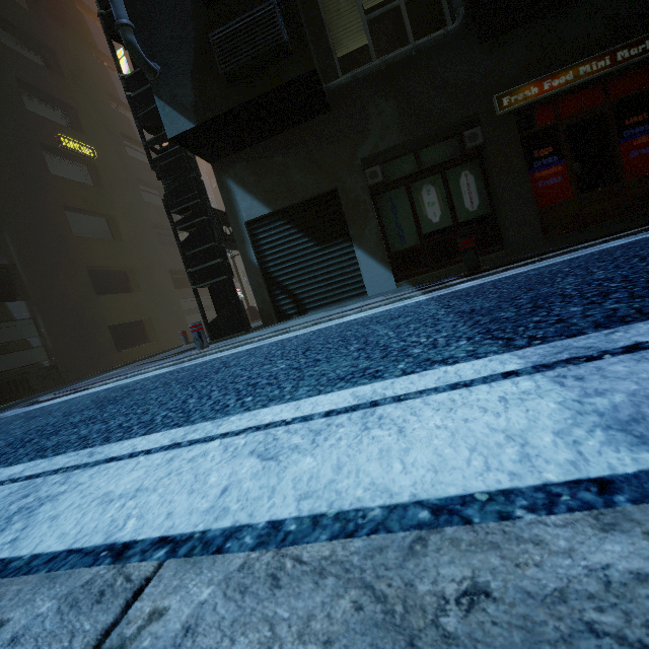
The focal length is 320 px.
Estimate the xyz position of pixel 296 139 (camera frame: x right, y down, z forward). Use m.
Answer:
(-0.61, -4.06, 7.12)

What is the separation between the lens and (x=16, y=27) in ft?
51.9

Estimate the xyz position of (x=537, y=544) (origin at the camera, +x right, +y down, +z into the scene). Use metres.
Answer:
(0.29, 0.29, 0.43)

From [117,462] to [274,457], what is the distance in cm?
84

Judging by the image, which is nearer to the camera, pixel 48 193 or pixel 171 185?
pixel 171 185

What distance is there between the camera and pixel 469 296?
3002 millimetres

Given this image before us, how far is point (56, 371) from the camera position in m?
13.1

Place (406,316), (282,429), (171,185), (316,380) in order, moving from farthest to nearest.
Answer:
(171,185) → (406,316) → (316,380) → (282,429)

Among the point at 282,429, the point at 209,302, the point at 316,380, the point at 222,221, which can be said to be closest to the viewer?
the point at 282,429

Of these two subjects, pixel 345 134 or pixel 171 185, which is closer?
pixel 345 134

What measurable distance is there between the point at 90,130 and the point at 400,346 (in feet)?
79.3

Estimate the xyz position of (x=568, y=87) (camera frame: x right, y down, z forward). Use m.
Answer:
(4.52, -4.39, 6.02)

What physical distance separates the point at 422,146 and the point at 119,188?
1940 centimetres

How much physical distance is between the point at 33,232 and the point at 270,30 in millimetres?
14448

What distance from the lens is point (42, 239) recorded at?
1409 centimetres

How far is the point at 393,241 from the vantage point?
24.3 feet

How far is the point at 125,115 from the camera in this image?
21.6 meters

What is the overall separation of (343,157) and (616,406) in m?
7.32

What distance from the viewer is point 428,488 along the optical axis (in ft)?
2.24

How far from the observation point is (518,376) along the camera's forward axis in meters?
1.01

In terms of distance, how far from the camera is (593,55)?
231 inches

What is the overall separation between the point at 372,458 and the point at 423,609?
0.43 metres

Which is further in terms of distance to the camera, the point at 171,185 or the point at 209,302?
the point at 209,302
